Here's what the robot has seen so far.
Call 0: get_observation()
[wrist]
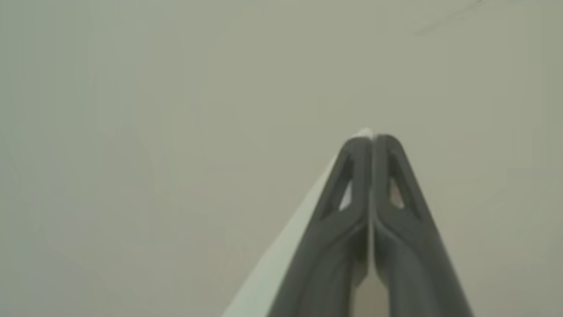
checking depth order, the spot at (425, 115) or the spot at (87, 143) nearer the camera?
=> The spot at (425, 115).
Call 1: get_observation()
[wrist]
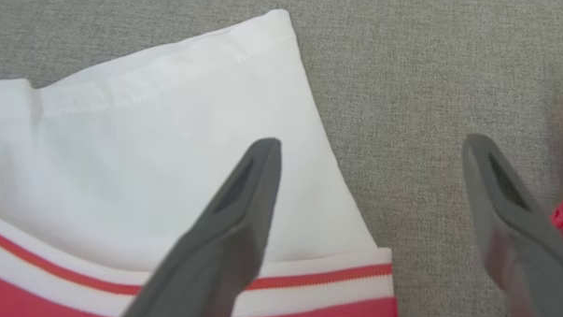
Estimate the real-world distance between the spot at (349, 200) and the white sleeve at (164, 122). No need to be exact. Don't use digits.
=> Eighty millimetres.
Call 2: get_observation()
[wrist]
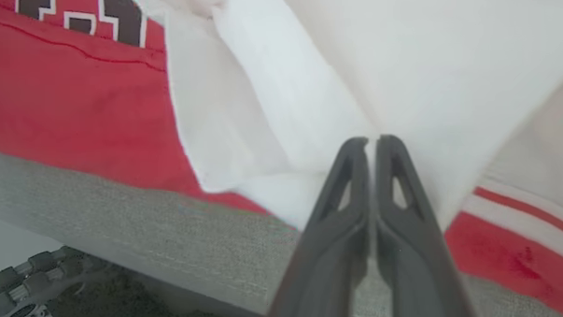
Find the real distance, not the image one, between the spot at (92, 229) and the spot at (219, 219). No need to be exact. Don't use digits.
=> Sixty-nine millimetres.
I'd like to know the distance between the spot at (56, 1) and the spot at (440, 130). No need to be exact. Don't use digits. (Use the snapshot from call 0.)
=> Three hundred twenty-eight millimetres.
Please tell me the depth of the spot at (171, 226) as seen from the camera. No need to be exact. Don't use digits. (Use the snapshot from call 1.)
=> One hundred eighty-one millimetres.
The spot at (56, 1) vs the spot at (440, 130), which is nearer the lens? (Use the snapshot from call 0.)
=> The spot at (440, 130).
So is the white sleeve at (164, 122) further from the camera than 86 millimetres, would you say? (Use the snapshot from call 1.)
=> Yes.
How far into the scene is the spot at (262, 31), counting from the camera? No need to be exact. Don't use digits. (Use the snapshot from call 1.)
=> Two hundred four millimetres.
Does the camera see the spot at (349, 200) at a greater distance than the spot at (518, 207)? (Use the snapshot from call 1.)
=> Yes.
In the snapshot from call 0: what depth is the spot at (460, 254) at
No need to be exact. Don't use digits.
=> Two hundred eighty-eight millimetres.
